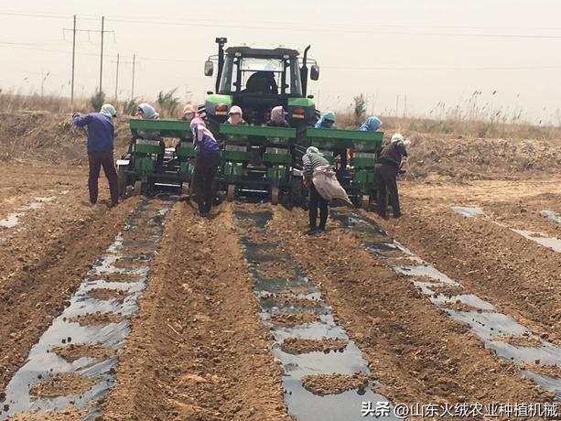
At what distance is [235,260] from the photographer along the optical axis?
755 centimetres

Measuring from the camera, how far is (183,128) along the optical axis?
39.4 feet

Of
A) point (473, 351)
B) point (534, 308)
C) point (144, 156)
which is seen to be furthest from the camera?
point (144, 156)

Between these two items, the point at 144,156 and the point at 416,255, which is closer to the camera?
the point at 416,255

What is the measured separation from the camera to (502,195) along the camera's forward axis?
53.8ft

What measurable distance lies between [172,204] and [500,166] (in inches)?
527

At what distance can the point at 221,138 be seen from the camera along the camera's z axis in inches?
488

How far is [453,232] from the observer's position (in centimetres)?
1024

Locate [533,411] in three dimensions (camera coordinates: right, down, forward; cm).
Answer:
(156, 124, 410)

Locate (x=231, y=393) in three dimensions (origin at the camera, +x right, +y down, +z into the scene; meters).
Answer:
(-0.31, 1.17, 4.25)

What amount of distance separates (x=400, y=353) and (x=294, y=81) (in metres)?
9.06

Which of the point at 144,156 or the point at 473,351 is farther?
the point at 144,156

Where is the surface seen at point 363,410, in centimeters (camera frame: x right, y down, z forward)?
(51, 121, 403)

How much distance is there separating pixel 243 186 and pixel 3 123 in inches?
555

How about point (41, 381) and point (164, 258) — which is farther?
point (164, 258)

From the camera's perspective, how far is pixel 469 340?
5326 mm

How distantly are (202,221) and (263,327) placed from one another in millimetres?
4868

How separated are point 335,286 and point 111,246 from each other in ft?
9.68

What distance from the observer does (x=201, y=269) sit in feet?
24.1

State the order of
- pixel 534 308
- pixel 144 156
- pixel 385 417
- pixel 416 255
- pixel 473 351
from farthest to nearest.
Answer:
pixel 144 156 > pixel 416 255 > pixel 534 308 > pixel 473 351 > pixel 385 417

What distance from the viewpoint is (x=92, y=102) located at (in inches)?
939

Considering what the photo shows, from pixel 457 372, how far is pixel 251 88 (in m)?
9.68

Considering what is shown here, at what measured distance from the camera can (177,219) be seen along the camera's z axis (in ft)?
32.5
